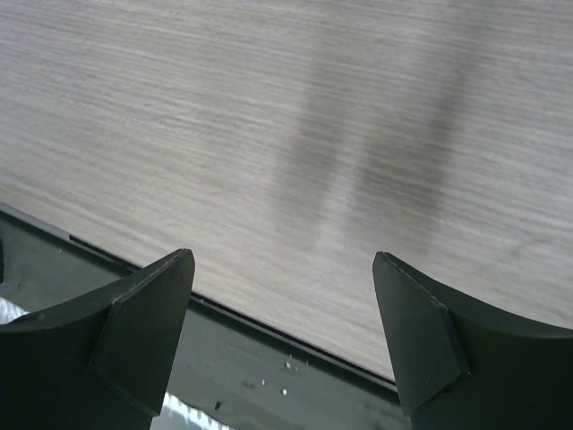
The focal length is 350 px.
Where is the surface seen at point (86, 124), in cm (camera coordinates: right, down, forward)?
(-14.8, -6.6, 25.5)

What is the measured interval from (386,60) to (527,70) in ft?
0.197

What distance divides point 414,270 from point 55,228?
0.319 m

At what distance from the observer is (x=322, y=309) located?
23.2 cm

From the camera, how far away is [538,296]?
7.02 inches

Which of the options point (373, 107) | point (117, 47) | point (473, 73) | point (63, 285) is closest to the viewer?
point (473, 73)

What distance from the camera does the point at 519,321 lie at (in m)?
0.074

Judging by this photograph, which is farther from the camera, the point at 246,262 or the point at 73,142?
the point at 73,142

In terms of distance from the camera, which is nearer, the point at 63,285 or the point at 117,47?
the point at 117,47

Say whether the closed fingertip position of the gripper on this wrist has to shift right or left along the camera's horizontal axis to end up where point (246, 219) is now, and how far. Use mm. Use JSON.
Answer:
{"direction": "left", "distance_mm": 24}

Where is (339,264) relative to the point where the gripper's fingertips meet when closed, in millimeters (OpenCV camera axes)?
(35, 13, 67)

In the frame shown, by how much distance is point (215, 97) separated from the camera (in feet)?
0.685

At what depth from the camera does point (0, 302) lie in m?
0.391

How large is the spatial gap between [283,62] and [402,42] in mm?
61

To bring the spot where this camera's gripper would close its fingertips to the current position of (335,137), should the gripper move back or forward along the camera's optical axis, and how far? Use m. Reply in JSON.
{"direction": "forward", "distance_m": 0.041}

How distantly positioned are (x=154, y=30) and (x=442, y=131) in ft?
0.574

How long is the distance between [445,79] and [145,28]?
17.4 cm

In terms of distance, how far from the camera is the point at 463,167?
6.75 inches

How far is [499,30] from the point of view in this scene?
0.148 metres

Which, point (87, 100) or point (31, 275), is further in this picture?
point (31, 275)

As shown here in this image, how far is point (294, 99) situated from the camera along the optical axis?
192 mm

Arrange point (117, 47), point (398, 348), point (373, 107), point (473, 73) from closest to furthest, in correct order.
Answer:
point (398, 348) → point (473, 73) → point (373, 107) → point (117, 47)

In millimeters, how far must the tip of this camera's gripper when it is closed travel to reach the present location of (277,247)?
79

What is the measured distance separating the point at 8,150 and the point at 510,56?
0.369 metres

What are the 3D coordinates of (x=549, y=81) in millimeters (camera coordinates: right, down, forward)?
(111, -56, 148)

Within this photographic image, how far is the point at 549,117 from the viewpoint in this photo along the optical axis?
15.2 cm

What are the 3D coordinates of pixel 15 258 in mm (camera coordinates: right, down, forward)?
(-274, 44, 349)
